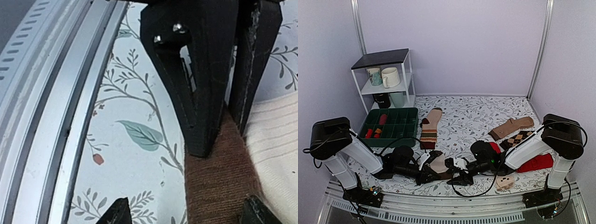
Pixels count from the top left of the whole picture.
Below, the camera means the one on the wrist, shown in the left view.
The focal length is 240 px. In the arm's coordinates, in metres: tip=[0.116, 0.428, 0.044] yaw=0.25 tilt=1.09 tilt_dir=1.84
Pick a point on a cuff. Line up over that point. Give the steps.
Cuff: pixel (221, 191)
Going straight down, the gripper lands at: (187, 210)
Gap right in the image ≈ 0.015 m
Gap up in the image ≈ 0.007 m
Image right, in the arm's axes = (cos(yaw), sin(yaw)) = (cos(0.25), sin(0.25)) = (0.969, 0.247)
Image up, in the arm's axes = (-sin(yaw), cos(yaw)) = (-0.247, 0.969)
Move = gap right × image right + gap up × image up = 0.015 × (0.969, 0.247) + 0.007 × (-0.247, 0.969) = (0.013, 0.010) m
Target = tip + move = (0.116, 0.428) + (0.013, 0.010) = (0.129, 0.438) m
Distance to move = √(0.013² + 0.010²) = 0.016 m
Lined up before the move (within 0.02 m)? 0.016 < 0.02, so yes
